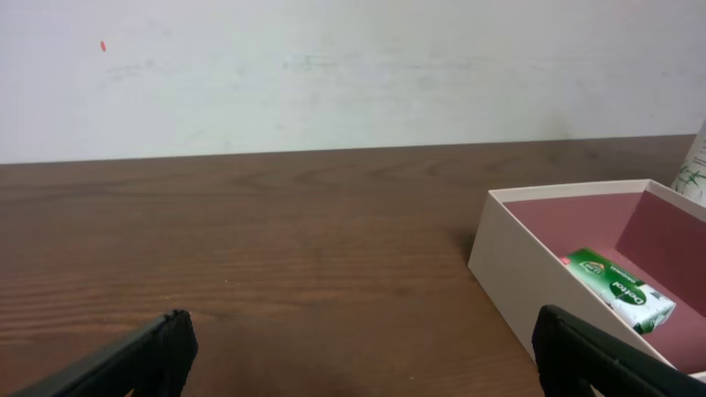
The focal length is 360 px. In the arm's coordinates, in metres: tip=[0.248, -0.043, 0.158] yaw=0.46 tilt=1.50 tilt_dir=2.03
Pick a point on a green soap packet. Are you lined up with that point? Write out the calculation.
Green soap packet: at (638, 303)
Spot straight below the gripper: below the picture
Offset right in the picture ≈ 0.237 m
Offset up in the picture ≈ 0.142 m
Picture right, in the arm's axes = (cos(yaw), sin(yaw)) = (cos(0.46), sin(0.46)) = (0.896, 0.444)
Picture up, in the arm's axes = (-sin(yaw), cos(yaw)) = (-0.444, 0.896)
Move = offset right · picture right + offset up · picture up = 0.237 · (0.896, 0.444) + 0.142 · (-0.444, 0.896) = (0.149, 0.232) m
New position = tip + move = (0.248, -0.043) + (0.149, 0.232) = (0.397, 0.189) m
Length of the move = √(0.149² + 0.232²) = 0.276 m
Lined up (within 0.02 m)? 0.276 ≥ 0.02, so no
